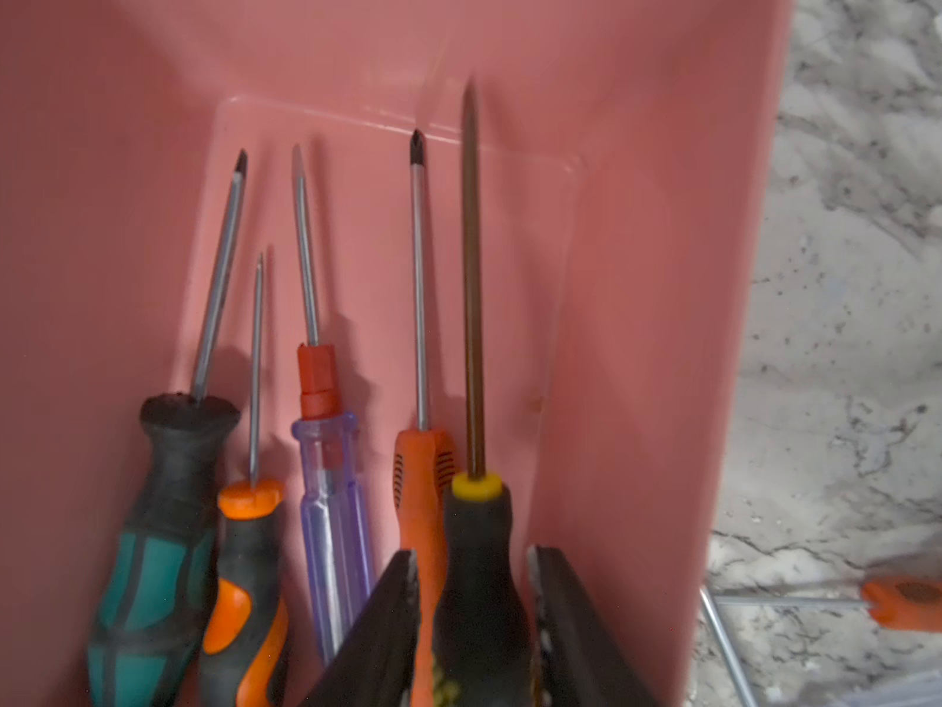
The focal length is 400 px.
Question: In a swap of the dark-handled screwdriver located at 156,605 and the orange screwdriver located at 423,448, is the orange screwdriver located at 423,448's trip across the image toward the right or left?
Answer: left

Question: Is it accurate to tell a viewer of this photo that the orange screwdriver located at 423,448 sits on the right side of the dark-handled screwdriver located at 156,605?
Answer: yes

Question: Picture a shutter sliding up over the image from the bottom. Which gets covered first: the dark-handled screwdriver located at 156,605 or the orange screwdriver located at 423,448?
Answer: the dark-handled screwdriver

